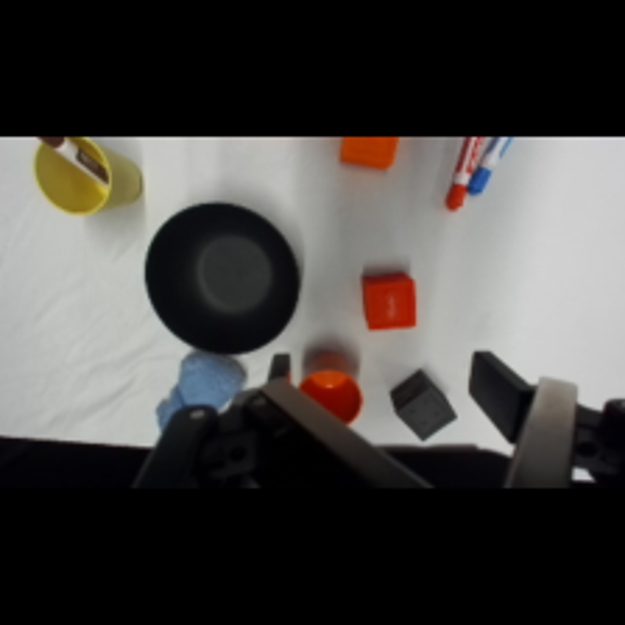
How much distance separates the camera from the red cube located at (389, 299)? No need to be exact. 398mm
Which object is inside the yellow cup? A marker with a white and brown body is inside the yellow cup.
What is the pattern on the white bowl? The bowl is not white; it is plain black.
From the camera's point of view, which is nearer: the black bowl located at (224, 277) or the small orange block located at (369, 152)? the small orange block
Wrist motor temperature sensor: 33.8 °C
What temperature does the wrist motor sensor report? The wrist motor sensor reports a temperature of 33.8 °C.
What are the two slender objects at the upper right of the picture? Two markers, one red and one blue.
